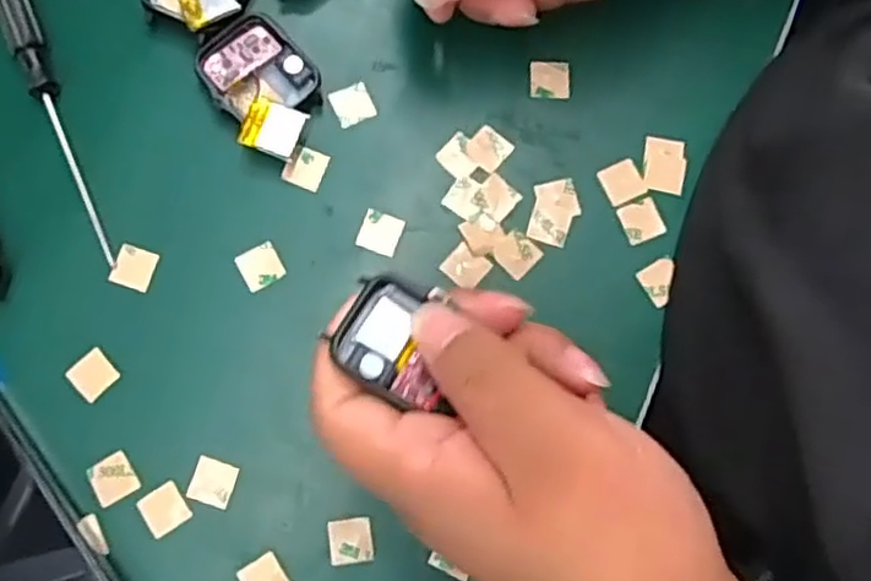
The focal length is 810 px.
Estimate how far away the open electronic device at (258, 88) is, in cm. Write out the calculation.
Opposite edges: (204, 44), (301, 142)
Real size ≈ 5.4 cm
Size in the image = √((301 − 204)² + (142 − 44)²) = 138 px
Depth = focal length × real size ÷ size in the image = 810 × 5.4 ÷ 138 = 31.7 cm
